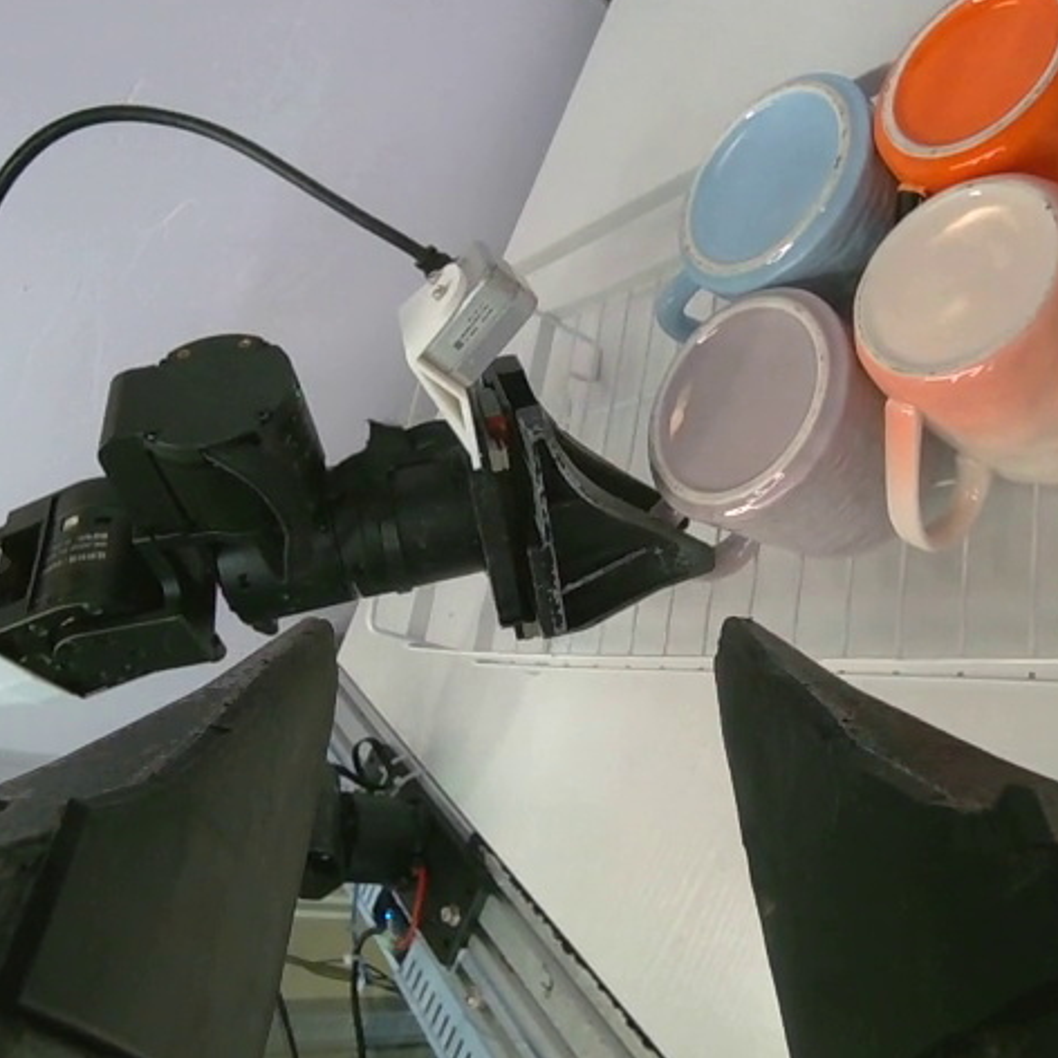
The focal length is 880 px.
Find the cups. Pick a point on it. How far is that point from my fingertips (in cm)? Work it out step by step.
Where the fingertips would meet: pixel (529, 623), depth ~ 14.9 cm
Cups: pixel (769, 415), depth ~ 34.4 cm
Ahead = object depth - fingertip depth = 34.4 - 14.9 = 19.5 cm
Right of the fingertips ~ 9.2 cm
Down from the fingertips ~ -5.9 cm
Distance = sqrt(ahead**2 + right**2 + down**2) = sqrt(19.5**2 + 9.2**2 + (-5.9)**2) = 22.4 cm
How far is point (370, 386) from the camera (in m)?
0.87
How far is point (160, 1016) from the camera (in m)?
0.08
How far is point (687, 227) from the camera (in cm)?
41.5
